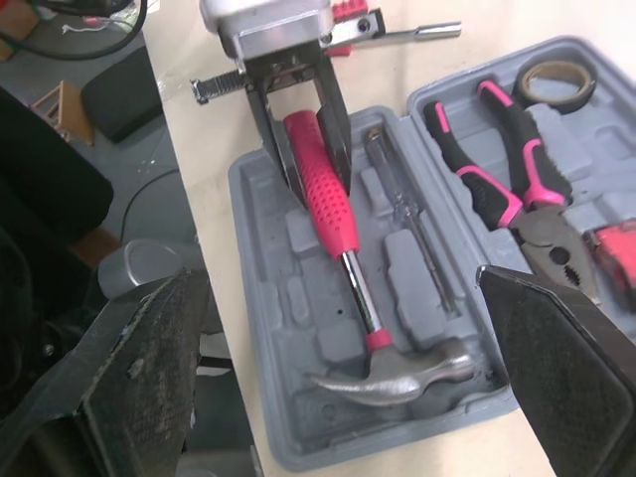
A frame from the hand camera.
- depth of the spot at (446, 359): 183 mm
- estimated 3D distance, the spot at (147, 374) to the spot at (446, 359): 152 mm
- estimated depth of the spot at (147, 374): 65 mm
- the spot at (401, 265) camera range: 210 mm
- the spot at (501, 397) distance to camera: 166 mm
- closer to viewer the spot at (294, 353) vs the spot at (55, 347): The spot at (294, 353)
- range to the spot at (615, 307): 180 mm
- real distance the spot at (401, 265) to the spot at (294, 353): 74 mm
